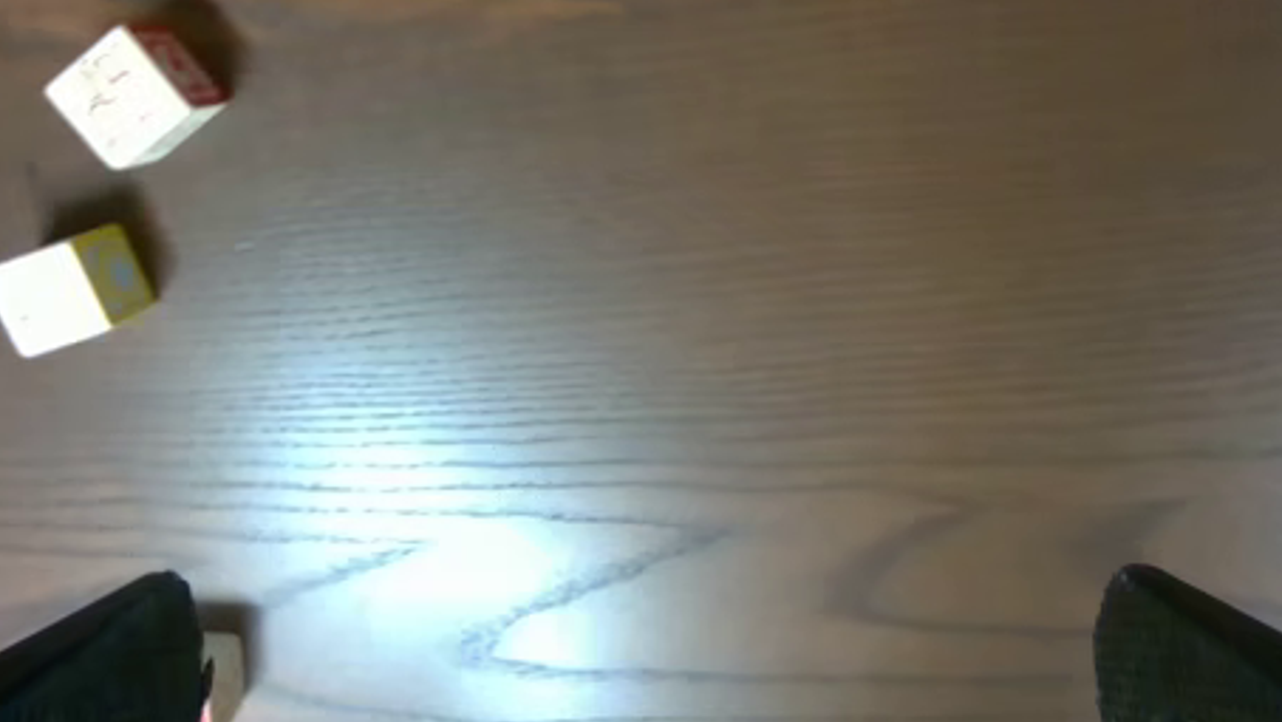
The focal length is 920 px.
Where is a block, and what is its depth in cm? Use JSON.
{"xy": [137, 94], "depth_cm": 26.0}
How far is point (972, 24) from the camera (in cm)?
28.6
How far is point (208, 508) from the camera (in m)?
0.328
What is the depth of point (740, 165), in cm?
29.7
